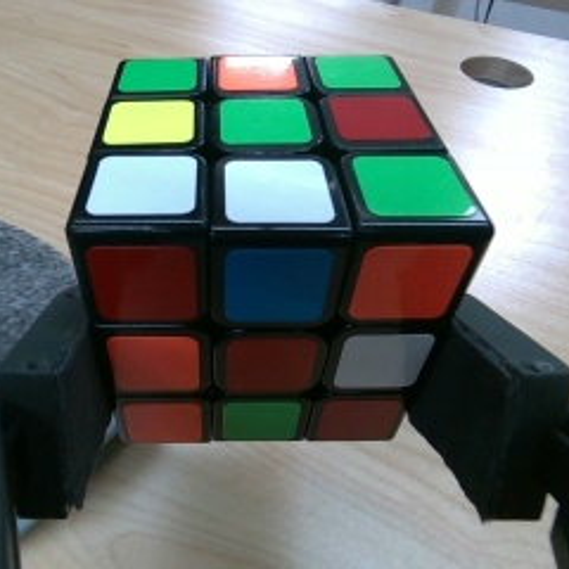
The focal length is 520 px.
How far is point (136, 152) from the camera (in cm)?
7.6
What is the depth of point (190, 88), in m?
0.089
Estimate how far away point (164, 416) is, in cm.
9.2
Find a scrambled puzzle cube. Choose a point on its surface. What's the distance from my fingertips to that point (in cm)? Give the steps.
Where the fingertips would meet: at (257, 314), depth ≈ 11.2 cm
Scrambled puzzle cube: at (273, 238), depth ≈ 6.7 cm
Forward = object depth - fingertip depth = 6.7 - 11.2 = -4.5 cm
Right of the fingertips ≈ -0.1 cm
Down from the fingertips ≈ -1.2 cm
Total distance = sqrt(forward^2 + right^2 + down^2) = sqrt((-4.5)^2 + (-0.1)^2 + (-1.2)^2) = 4.7 cm
